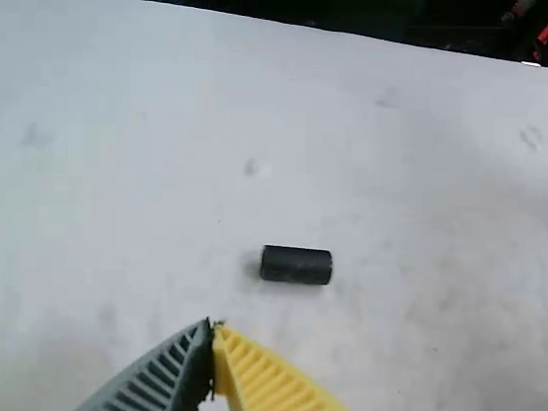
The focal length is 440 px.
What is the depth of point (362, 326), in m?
0.226
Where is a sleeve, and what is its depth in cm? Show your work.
Location: (296, 265)
Edges: (260, 262), (332, 268)
Size in the image = sqrt((332 - 260)^2 + (268 - 262)^2) = 72 px
Actual size: about 3.7 cm
Distance from the camera = focal length * actual size / size in the image = 440 * 3.7 / 72 = 22.6 cm
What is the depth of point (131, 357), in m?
0.206
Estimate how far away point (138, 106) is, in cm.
32.8
